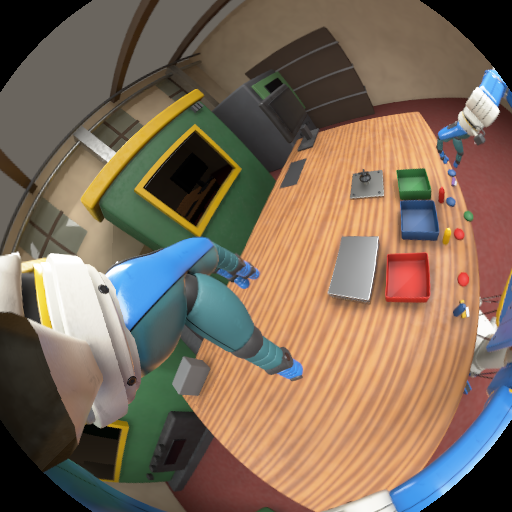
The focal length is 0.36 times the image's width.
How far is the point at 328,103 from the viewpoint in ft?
7.60

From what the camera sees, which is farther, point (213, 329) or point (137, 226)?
point (137, 226)

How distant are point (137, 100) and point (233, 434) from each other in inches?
167.86

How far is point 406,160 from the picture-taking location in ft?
1.91

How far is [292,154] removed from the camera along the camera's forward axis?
129.1 centimetres

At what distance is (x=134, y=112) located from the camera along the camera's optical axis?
1.95 meters

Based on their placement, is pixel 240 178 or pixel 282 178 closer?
pixel 282 178

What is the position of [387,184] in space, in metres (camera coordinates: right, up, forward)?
(0.577, 0.313, 0.615)

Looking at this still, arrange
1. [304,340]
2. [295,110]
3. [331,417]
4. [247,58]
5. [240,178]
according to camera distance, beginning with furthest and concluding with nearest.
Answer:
1. [247,58]
2. [240,178]
3. [295,110]
4. [304,340]
5. [331,417]

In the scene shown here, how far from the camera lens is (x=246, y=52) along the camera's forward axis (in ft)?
6.66

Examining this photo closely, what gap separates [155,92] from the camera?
208.3 centimetres

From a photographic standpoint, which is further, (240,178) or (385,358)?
(240,178)

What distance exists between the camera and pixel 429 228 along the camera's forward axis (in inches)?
16.57

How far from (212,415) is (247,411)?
0.706 ft

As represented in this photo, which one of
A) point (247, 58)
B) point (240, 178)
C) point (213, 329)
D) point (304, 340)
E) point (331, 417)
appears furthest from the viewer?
point (247, 58)

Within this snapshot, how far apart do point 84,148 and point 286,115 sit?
2.77m

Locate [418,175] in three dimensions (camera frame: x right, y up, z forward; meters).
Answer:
(0.689, 0.341, 0.503)

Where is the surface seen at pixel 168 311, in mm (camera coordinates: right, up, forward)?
(-33, -21, 61)

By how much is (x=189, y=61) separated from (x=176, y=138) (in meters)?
3.65

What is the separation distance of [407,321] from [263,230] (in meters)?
0.82

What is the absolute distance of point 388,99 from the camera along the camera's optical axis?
6.190 feet

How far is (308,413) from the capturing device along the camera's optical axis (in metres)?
0.40

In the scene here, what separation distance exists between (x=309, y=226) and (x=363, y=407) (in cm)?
74.1
